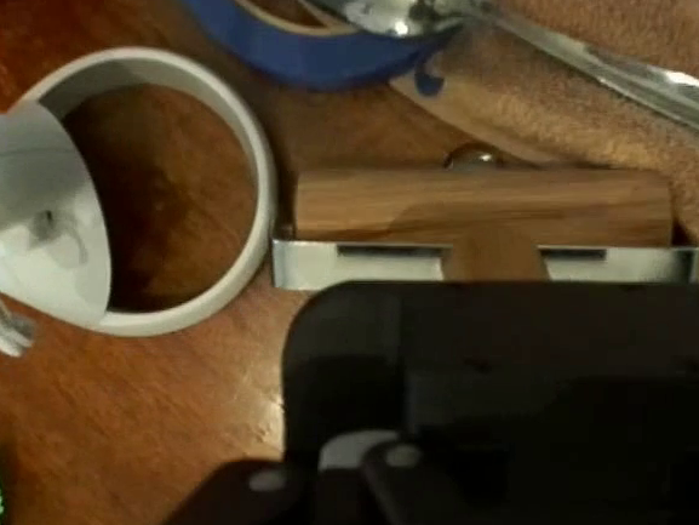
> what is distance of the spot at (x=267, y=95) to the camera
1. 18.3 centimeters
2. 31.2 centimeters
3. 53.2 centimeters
2
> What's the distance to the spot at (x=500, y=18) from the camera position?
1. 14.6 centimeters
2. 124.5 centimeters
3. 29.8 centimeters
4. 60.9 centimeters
3
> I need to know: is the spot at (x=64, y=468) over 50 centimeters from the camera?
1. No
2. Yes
1
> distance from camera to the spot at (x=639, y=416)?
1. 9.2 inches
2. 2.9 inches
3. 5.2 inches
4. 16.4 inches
3
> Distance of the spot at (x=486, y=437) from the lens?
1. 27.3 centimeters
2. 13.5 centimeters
2
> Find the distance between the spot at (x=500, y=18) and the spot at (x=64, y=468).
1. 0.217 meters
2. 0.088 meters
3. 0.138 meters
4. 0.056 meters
1
